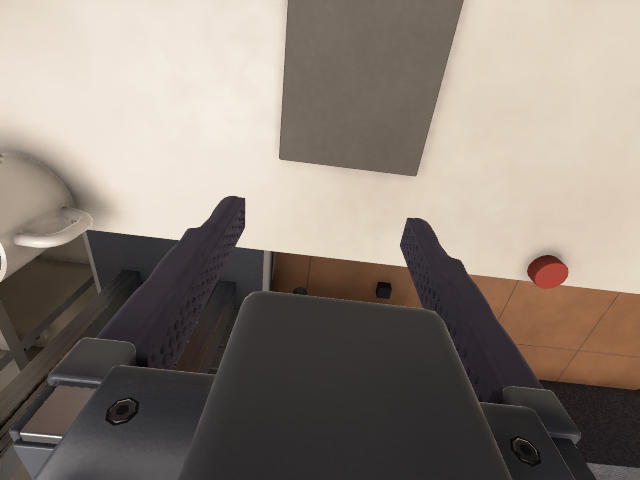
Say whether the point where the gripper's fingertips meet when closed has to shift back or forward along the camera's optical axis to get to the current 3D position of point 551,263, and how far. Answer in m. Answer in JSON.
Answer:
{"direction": "forward", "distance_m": 0.171}

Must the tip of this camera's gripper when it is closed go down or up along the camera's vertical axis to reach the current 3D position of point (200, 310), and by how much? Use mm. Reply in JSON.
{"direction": "down", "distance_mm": 33}

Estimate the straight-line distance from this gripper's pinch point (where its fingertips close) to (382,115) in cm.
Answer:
15.8

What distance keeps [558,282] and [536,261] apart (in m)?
0.032

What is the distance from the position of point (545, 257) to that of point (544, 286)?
32mm

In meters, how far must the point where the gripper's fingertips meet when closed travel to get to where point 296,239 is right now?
0.187

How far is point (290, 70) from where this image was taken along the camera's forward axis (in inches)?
10.54

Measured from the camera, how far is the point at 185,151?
31.1 centimetres

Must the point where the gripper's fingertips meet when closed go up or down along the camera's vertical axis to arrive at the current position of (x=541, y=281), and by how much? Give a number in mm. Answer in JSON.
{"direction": "down", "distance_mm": 53}

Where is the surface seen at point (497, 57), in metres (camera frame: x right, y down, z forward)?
(0.144, -0.148, 0.266)

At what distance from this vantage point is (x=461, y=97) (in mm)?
281

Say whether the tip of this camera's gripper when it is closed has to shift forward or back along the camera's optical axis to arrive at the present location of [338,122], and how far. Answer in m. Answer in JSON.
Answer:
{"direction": "forward", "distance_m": 0.118}

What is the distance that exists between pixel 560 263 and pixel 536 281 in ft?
0.094

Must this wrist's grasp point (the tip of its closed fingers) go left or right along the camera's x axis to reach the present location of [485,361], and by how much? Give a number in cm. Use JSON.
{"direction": "right", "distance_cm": 4.1}

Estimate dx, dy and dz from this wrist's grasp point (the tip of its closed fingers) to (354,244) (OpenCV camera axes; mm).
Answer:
(35, 14, 185)

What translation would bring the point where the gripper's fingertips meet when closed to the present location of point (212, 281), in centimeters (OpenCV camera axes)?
(-4.2, 2.4, -4.9)

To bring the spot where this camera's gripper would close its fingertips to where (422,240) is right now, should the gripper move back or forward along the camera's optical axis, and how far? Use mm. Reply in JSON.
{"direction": "back", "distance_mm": 24}

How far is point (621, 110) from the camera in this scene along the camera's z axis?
0.281 meters

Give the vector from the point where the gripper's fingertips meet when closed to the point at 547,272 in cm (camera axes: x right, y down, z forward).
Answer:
(23.6, 4.3, 17.6)

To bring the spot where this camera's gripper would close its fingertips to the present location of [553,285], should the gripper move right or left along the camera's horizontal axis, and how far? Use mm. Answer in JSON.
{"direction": "right", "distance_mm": 247}
